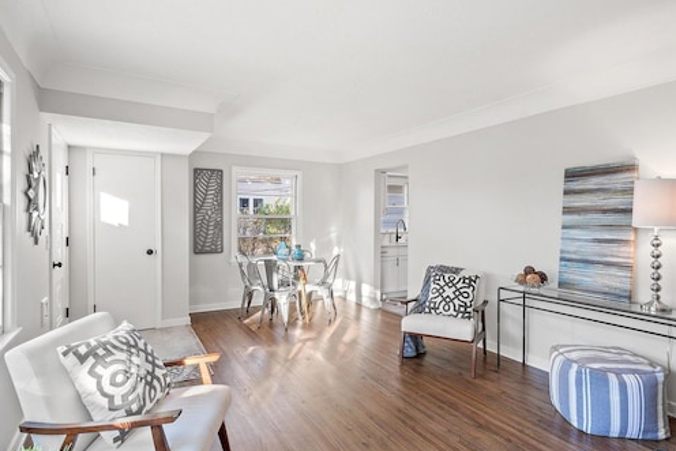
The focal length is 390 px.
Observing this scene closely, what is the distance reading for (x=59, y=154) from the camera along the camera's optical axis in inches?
158

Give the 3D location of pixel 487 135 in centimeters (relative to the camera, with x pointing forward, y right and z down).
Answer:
(419, 160, -97)

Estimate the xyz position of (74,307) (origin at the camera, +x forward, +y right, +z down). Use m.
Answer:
(4.58, -3.07, 0.94)

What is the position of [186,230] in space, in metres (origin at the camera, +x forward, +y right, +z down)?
(5.11, -1.98, 0.06)

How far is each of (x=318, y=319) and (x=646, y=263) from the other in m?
3.68

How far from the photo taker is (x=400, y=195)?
22.6 feet

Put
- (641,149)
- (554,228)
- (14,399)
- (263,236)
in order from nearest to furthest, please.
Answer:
(14,399) → (641,149) → (554,228) → (263,236)

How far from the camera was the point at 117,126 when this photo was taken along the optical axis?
363cm

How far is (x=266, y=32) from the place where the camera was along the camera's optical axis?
246 cm

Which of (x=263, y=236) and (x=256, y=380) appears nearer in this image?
(x=256, y=380)

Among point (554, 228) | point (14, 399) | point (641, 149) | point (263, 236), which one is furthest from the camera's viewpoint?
point (263, 236)

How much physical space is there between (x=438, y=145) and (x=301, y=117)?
1.70 meters

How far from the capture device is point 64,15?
89.4 inches

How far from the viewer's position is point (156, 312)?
4.95m

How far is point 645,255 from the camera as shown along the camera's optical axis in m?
2.98

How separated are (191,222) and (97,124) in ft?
7.52

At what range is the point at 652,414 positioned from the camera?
2535mm

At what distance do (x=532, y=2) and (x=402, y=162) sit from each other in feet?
10.9

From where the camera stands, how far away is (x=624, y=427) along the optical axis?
101 inches

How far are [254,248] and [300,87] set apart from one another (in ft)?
10.9

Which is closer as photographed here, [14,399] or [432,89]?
[14,399]

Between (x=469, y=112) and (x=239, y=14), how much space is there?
2860 mm

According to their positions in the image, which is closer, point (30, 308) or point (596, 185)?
point (30, 308)
